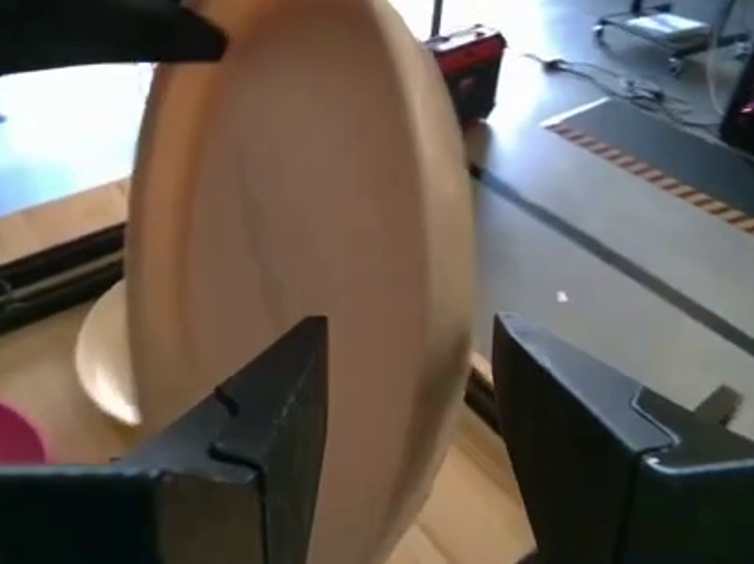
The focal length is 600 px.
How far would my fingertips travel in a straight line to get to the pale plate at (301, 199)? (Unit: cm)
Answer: 8 cm.
